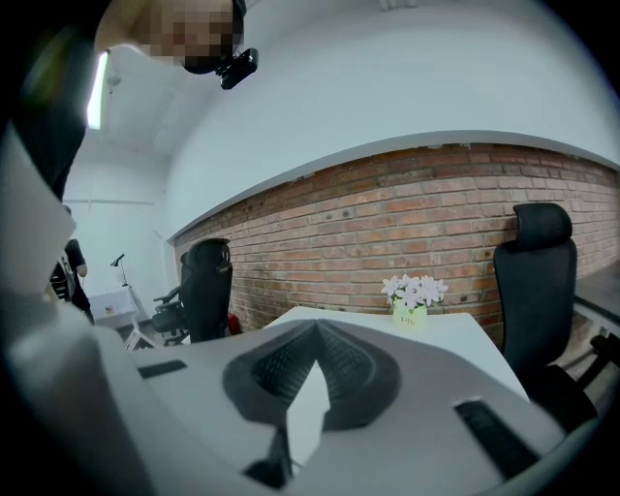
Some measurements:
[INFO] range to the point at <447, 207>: 46.2 centimeters
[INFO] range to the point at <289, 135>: 61.1 centimeters
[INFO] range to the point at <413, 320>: 41.4 centimeters
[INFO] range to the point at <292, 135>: 60.5 centimeters
